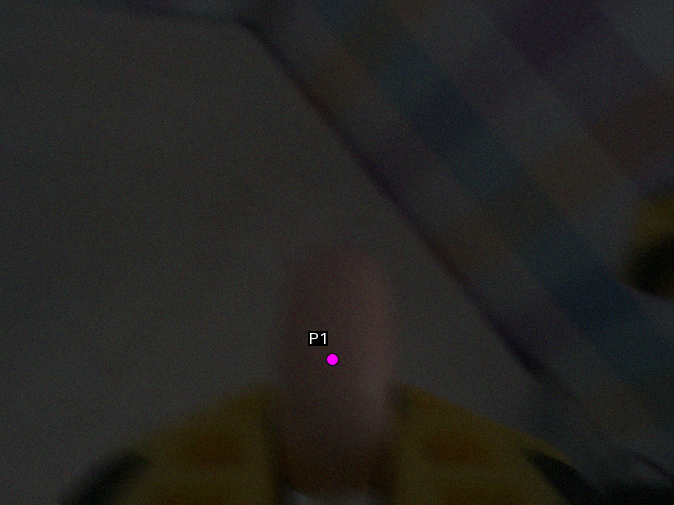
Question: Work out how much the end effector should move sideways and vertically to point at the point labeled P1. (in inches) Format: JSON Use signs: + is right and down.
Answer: {"right_in": 0.0, "down_in": -1.2}

